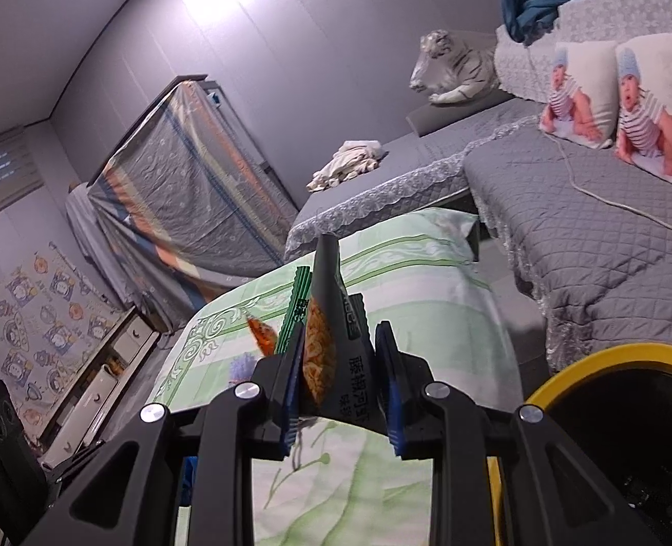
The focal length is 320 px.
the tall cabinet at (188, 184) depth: 2.00 metres.
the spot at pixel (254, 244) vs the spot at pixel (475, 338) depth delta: 1.79 metres.
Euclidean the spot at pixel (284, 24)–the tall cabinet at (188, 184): 1.38 metres.
